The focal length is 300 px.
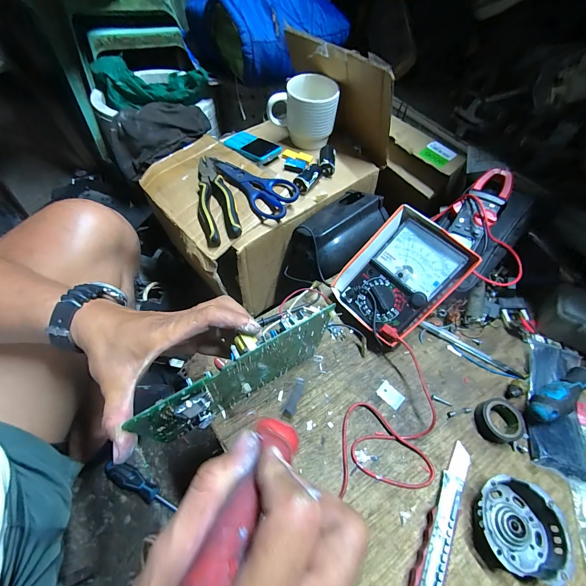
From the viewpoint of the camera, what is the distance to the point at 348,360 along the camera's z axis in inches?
16.48

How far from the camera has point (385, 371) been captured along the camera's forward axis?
41.1 cm

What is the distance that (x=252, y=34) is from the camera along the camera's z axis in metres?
0.569

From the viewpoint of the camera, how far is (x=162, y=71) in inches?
31.31

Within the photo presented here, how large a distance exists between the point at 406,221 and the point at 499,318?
21.7 centimetres

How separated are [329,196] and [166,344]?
38.0 centimetres

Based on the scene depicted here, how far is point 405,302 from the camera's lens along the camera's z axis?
40.2 centimetres

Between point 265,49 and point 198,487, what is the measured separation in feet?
2.379

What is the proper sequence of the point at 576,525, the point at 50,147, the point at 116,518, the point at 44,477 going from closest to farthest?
the point at 576,525
the point at 44,477
the point at 116,518
the point at 50,147

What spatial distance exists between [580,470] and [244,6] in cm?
87.8

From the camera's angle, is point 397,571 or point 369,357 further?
point 369,357

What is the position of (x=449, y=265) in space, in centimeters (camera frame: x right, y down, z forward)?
(20.1, -3.6, 38.4)

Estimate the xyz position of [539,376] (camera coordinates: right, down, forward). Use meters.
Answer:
(0.332, 0.113, 0.403)

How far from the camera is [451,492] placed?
0.329m

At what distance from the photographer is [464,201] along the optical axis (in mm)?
450

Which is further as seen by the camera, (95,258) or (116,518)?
(116,518)

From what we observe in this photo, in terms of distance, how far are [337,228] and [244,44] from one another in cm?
40.9

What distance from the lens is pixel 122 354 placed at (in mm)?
257

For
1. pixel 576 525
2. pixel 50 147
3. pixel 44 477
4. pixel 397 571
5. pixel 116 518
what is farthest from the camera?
pixel 50 147

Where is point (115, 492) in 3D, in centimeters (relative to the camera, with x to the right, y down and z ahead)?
(-34.5, 38.9, 58.1)

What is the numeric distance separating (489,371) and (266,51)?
69.5 cm

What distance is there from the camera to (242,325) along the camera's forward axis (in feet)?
0.867

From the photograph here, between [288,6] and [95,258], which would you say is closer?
[95,258]
